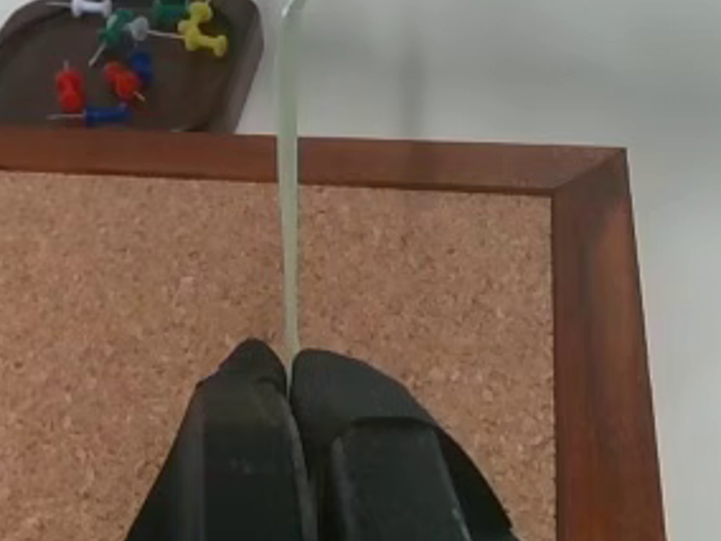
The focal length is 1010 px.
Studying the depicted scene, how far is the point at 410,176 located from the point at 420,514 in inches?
7.60

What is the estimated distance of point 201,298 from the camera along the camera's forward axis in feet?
0.746

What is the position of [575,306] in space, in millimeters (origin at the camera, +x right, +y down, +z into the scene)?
(45, 8, 223)

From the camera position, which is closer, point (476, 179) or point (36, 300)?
point (36, 300)

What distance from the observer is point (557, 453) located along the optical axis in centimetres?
19.4

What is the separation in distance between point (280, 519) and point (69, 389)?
0.153 m

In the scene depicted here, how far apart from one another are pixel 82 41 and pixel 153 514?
28.3 cm

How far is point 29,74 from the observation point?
31.0 cm

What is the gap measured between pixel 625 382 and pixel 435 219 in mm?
63

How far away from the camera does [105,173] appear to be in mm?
265

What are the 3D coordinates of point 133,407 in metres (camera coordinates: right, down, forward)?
(-0.047, 0.029, 0.203)

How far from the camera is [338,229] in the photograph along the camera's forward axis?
0.803ft

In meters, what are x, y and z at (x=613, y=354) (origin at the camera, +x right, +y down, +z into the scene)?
(0.050, 0.017, 0.212)

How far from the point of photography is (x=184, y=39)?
1.046ft

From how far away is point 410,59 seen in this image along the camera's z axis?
0.329 m

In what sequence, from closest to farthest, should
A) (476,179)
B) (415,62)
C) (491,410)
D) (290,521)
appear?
(290,521) < (491,410) < (476,179) < (415,62)

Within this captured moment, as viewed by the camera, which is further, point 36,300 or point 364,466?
point 36,300

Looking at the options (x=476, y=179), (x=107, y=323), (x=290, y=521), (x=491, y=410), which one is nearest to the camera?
(x=290, y=521)

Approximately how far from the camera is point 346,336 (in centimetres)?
21.7

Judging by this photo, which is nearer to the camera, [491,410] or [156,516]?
[156,516]

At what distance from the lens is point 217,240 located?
0.243 metres

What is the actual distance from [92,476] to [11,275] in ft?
0.223

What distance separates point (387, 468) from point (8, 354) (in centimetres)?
16.5
